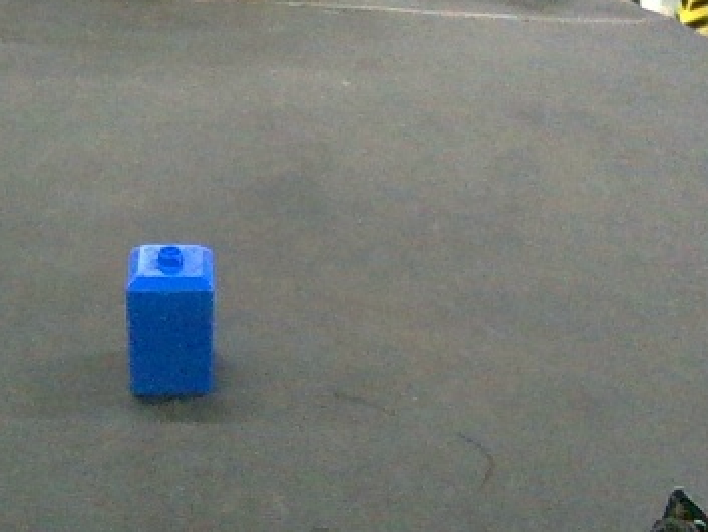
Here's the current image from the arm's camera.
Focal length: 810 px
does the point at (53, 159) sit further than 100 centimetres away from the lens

No

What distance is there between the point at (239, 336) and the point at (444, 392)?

12.7 centimetres

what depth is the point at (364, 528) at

36.9 centimetres

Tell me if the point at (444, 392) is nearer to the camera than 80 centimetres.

Yes

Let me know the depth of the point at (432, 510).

38.4 centimetres

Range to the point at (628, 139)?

92.3 centimetres

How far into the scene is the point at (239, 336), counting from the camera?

49.4 centimetres

